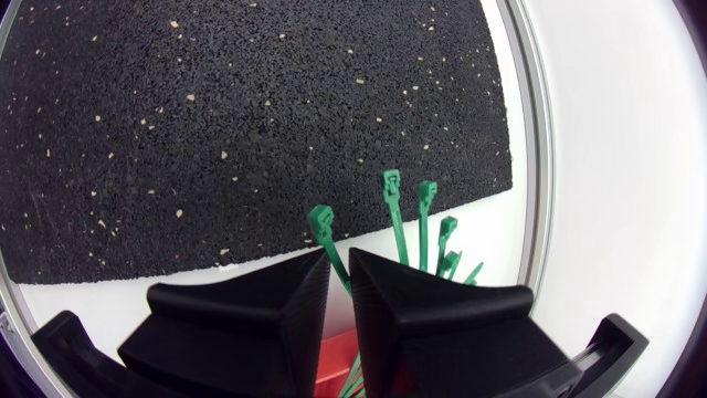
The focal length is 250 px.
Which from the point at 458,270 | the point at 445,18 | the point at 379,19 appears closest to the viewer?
the point at 379,19

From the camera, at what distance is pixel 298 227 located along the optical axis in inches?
6.43

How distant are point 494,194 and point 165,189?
0.302 metres

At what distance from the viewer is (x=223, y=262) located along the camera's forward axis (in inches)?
5.73

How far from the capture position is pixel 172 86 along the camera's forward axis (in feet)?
0.399

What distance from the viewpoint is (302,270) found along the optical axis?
0.227ft

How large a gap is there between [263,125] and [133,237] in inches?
4.58

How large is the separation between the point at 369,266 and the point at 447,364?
4.4cm

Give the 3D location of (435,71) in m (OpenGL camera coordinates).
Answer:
(0.083, 0.103, -0.197)

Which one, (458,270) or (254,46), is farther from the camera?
(458,270)

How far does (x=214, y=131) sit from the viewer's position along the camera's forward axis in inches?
5.37

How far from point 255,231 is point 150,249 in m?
0.076

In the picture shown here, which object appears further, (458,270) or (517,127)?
(517,127)

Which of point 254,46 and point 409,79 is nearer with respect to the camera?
point 254,46

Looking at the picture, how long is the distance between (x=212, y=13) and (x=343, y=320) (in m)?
0.261

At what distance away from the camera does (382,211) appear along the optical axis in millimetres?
187

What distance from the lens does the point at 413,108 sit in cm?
19.0

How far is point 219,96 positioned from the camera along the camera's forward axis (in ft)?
0.442

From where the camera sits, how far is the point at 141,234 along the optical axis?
122 millimetres

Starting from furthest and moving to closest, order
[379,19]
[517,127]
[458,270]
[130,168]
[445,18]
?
[517,127] → [458,270] → [445,18] → [379,19] → [130,168]

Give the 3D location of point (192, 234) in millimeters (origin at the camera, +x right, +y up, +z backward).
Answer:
(-95, -31, -136)

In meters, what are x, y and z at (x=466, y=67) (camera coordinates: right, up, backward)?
(0.126, 0.121, -0.213)

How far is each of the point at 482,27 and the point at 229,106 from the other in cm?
29.0
